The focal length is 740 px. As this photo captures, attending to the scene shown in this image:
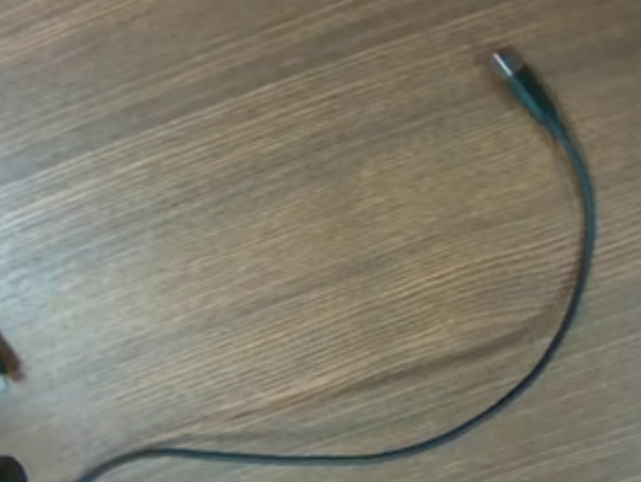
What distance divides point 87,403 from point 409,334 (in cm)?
16.2

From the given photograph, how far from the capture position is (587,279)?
1.157ft

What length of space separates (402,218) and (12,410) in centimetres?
21.4

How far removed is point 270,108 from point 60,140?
0.336 feet

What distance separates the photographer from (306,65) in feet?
1.163

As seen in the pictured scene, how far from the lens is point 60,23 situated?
0.361m

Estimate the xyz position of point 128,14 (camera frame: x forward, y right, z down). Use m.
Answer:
(0.359, -0.091, -0.108)

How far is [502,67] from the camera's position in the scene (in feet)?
1.135

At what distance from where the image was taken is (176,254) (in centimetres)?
36.6

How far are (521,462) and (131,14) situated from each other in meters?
0.289

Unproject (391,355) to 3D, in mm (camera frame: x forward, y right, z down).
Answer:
(362, 35, 56)

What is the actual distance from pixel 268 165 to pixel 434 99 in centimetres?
8.6

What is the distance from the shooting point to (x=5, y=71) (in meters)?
0.365

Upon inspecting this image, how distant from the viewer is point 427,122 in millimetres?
352

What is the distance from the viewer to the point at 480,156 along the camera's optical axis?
35.2 cm

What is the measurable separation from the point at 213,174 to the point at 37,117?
0.089 metres

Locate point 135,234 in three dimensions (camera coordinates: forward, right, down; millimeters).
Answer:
(366, -89, -4)

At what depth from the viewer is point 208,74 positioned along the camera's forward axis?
14.10 inches
